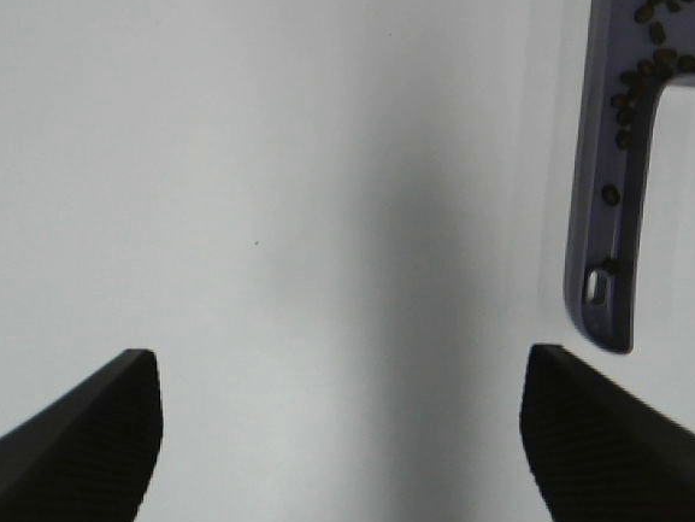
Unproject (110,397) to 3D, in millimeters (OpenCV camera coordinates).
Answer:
(-38, 22, 97)

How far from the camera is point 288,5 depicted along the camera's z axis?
31.4 centimetres

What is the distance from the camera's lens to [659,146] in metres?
0.328

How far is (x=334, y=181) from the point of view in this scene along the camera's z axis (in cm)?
32.6

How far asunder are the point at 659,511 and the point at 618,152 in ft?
0.922

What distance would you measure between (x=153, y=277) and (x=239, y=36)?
0.139 m

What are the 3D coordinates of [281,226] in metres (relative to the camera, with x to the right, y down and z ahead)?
(-0.037, -0.019, 0.328)

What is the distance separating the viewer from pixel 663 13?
12.51 inches

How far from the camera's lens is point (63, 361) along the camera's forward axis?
333 millimetres

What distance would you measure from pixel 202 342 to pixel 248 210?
7.8 centimetres

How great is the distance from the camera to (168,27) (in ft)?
1.027

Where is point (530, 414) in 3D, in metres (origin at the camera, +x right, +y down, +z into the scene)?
(0.036, 0.030, 0.120)

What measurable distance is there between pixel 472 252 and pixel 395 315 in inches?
2.18

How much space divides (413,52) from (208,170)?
0.422 ft

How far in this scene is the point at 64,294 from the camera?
12.94 inches

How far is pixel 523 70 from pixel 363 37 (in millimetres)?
89

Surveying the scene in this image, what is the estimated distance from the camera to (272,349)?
1.101 feet

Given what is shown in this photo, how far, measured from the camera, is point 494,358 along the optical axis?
340 millimetres
